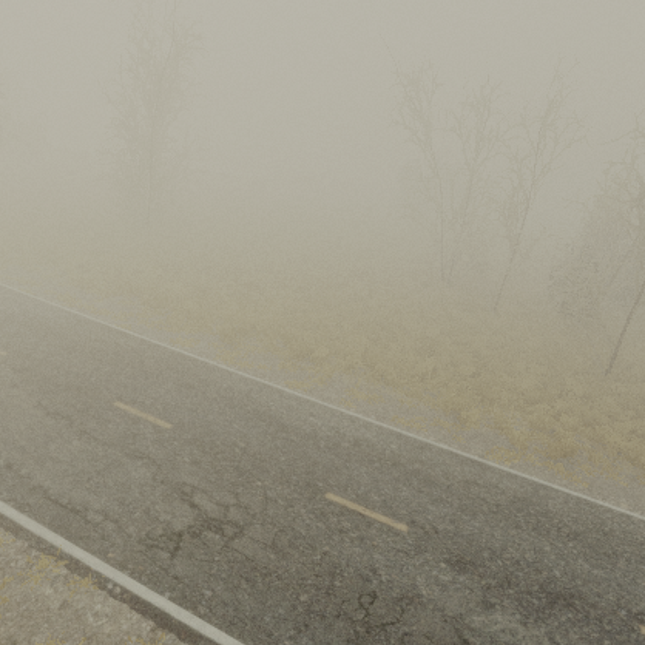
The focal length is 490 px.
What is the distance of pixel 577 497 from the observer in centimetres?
1201

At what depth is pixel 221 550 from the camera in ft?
28.7

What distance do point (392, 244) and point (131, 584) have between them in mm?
31070

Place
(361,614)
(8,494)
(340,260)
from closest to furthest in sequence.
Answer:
(361,614), (8,494), (340,260)

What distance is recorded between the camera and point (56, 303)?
18.0 meters

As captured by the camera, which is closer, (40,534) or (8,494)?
(40,534)

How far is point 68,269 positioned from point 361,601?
60.4 feet

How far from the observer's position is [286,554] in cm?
888

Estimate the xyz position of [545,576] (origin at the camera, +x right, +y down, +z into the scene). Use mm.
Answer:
(4132, 4726, 9409)

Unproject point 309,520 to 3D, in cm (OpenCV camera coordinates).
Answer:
(-27, 389, 970)

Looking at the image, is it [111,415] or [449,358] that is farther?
[449,358]

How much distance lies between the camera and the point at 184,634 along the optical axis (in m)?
7.39

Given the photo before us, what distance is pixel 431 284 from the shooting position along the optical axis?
91.6ft

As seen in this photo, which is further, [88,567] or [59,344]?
[59,344]

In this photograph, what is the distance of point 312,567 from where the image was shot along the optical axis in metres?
8.73

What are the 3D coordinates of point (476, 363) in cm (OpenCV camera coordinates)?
(551, 147, 1809)

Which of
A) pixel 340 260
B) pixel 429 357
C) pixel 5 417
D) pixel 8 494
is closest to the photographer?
pixel 8 494

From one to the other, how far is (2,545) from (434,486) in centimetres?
860

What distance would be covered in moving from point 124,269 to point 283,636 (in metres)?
18.5

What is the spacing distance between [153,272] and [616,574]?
65.5 ft
